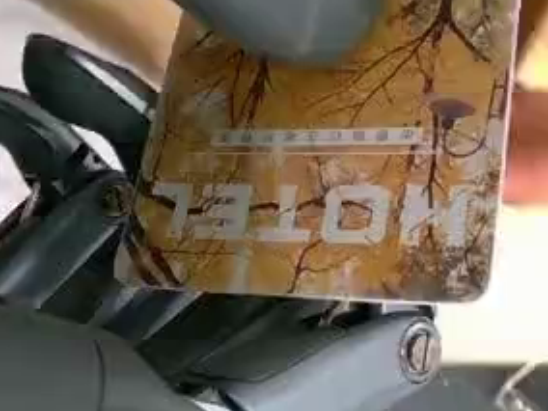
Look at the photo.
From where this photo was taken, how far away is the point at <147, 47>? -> About 31.8 centimetres
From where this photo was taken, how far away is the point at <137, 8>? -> About 30.8 centimetres
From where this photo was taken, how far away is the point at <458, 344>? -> About 51.5 centimetres
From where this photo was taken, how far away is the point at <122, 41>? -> About 31.0 centimetres
